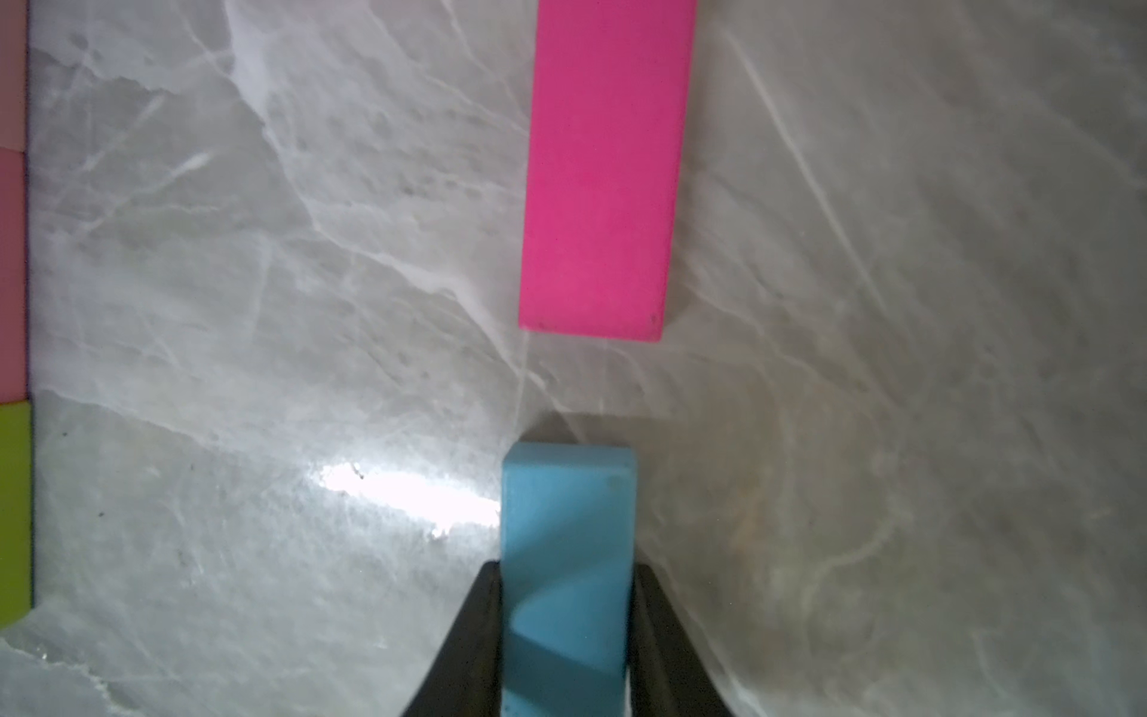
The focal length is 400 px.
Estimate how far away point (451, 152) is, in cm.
9.1
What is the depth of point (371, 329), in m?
0.098
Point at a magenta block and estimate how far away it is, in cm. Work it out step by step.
Position in the image: (605, 168)
Edge pixels: (528, 158), (679, 171)
Size in pixels = √((679 - 528)² + (171 - 158)²) = 152 px
True size ≈ 2.8 cm
Depth = focal length × true size / size in pixels = 400 × 2.8 / 152 = 7.4 cm
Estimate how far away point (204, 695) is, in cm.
11.6
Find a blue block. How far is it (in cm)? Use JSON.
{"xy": [567, 496], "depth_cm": 8.5}
